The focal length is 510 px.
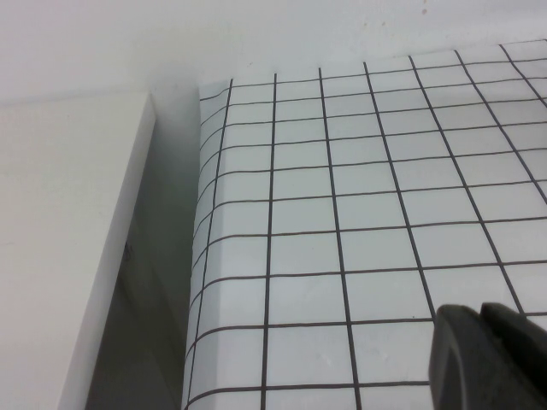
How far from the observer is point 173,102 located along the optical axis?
588mm

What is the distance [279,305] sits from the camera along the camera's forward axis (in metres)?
0.329

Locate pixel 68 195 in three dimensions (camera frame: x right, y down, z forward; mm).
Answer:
(-172, -14, 443)

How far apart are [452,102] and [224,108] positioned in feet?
0.723

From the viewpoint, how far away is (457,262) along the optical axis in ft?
1.115

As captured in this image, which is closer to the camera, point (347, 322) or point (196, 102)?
point (347, 322)

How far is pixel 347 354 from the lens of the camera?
0.298 meters

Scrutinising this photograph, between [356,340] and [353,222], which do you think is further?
[353,222]

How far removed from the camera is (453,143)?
437 mm

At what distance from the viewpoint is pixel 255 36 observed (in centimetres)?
54.5

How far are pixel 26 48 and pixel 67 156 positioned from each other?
147 mm

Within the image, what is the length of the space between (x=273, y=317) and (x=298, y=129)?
213 mm

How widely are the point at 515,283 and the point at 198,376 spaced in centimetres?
20.2

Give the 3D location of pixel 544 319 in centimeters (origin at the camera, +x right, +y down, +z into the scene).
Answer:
(15.9, 6.2, 30.3)

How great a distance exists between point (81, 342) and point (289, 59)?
1.206 ft

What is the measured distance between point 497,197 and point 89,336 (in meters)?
0.302

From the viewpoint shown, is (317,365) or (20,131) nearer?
(317,365)

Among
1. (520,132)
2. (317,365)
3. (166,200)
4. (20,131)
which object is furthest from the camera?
(166,200)

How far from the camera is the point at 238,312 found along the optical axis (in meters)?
0.330

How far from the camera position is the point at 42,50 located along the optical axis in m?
0.548

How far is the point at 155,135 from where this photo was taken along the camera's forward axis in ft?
2.014

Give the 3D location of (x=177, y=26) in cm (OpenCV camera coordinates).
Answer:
(-9.6, -19.2, 53.6)

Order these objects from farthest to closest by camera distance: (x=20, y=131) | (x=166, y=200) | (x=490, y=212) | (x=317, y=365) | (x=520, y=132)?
1. (x=166, y=200)
2. (x=20, y=131)
3. (x=520, y=132)
4. (x=490, y=212)
5. (x=317, y=365)
